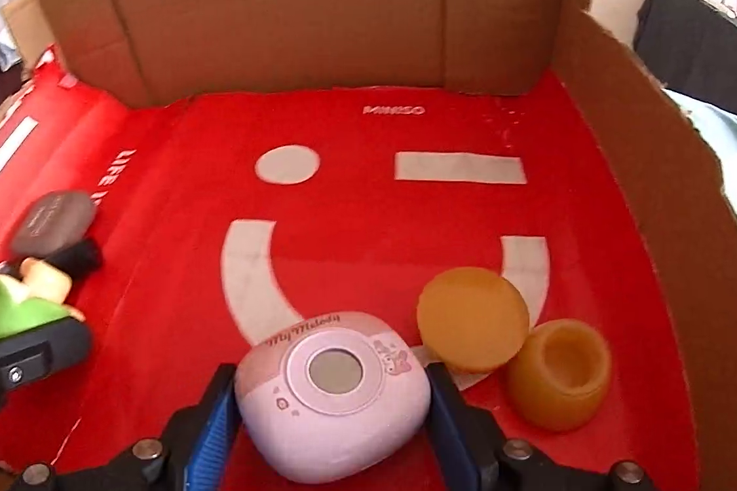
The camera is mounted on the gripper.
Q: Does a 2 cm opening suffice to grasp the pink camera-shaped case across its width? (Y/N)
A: N
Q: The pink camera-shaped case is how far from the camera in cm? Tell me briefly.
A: The distance between the lens and the pink camera-shaped case is 9.5 cm.
